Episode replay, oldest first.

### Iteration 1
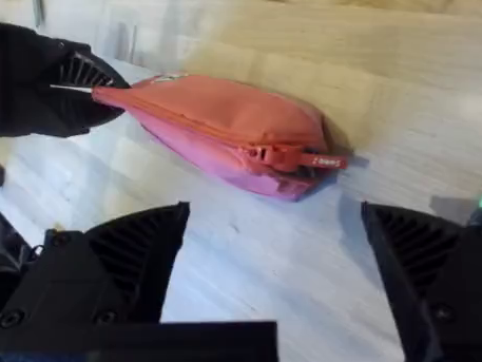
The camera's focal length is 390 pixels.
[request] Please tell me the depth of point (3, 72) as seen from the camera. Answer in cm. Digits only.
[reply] 35.4

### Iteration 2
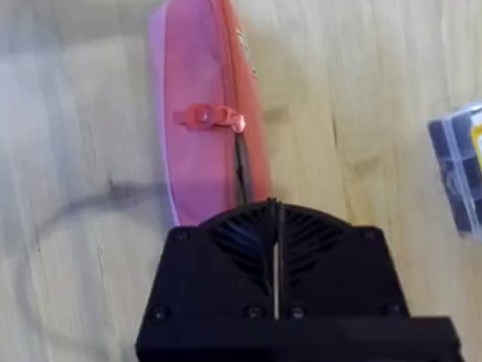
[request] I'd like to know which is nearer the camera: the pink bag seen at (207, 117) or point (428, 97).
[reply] pink bag seen at (207, 117)
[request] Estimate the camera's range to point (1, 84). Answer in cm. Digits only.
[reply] 32.0
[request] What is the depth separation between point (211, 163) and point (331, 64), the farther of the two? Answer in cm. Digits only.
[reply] 10.0
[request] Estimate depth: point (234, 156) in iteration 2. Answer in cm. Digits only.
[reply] 26.2
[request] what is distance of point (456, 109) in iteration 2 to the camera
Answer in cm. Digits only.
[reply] 40.1

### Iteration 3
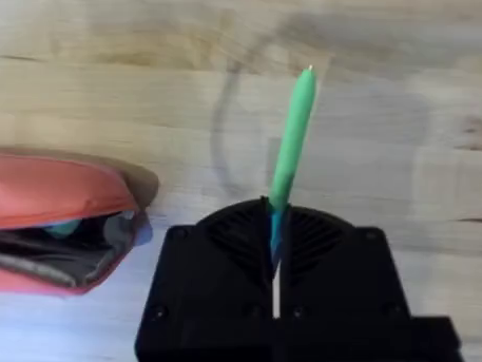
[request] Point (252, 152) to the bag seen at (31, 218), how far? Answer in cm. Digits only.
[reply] 16.4
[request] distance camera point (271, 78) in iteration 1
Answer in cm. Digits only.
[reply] 34.2
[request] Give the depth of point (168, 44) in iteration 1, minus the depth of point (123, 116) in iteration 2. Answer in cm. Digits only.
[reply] 10.4

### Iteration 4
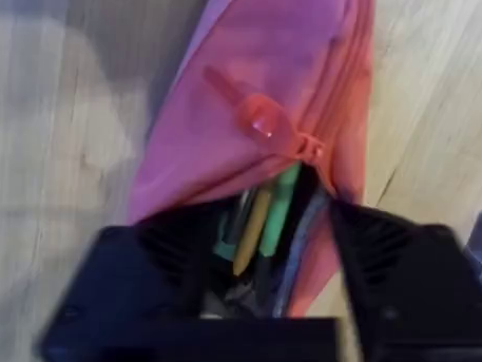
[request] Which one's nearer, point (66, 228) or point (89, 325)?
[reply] point (89, 325)
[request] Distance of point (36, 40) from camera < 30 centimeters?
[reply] yes
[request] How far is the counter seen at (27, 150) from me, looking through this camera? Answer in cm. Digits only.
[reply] 22.6
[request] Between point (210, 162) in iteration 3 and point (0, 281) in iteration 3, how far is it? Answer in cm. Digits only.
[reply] 16.9
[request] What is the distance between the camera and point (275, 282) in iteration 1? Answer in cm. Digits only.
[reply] 34.7
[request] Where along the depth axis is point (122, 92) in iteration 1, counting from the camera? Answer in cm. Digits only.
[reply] 33.0
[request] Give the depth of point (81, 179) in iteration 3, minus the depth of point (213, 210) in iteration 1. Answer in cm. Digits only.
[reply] -10.9
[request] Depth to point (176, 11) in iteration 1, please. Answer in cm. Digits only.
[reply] 43.1
